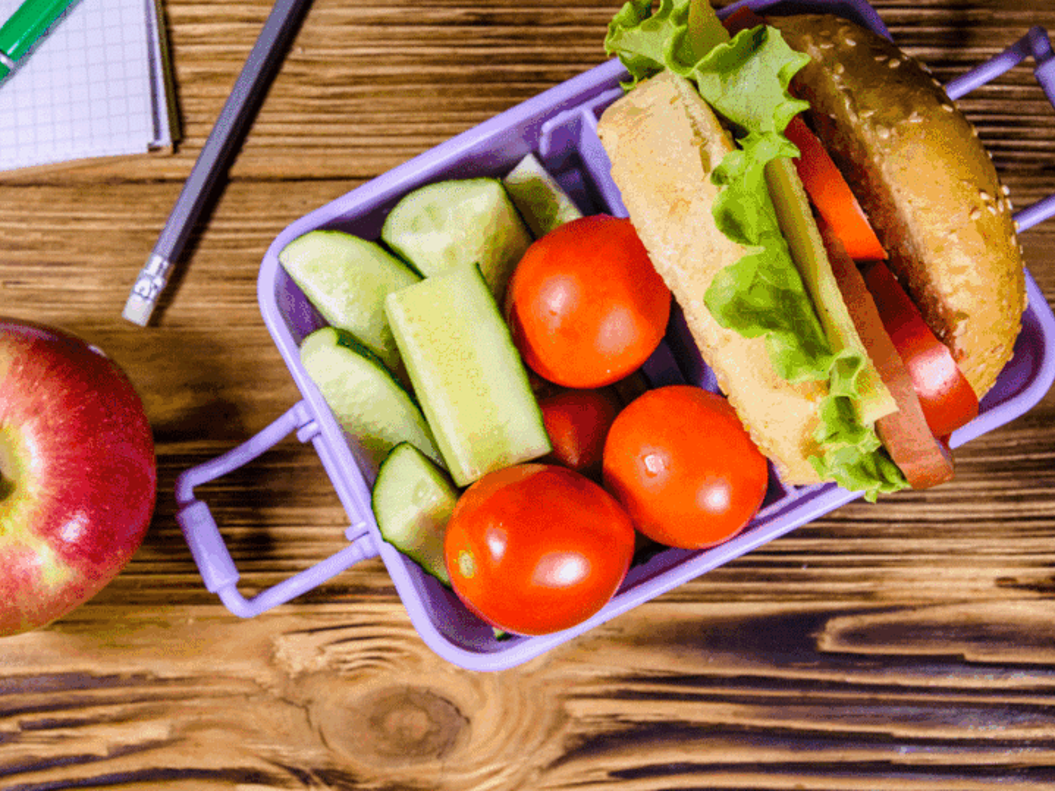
Query: Can you estimate how long the bread crust seen at x=696, y=251 is in mm? Roughly is fine. Write numbers in words.
Result: ninety-six millimetres
Query: So how far away from us is the bread crust seen at x=696, y=251 in this picture in mm? Roughly is fine. Write numbers in words.
Result: two hundred fifty-five millimetres
Query: Checking: how far is the sandwich seen at x=819, y=234 from my camera right now in mm? Roughly is fine. Write numbers in words.
Result: two hundred fifty-one millimetres
Query: Please estimate how far the sandwich seen at x=819, y=234 lies from the bread crust seen at x=696, y=251. I need it in mm. Roughly is fine. Write numbers in words.
Result: twenty-six millimetres
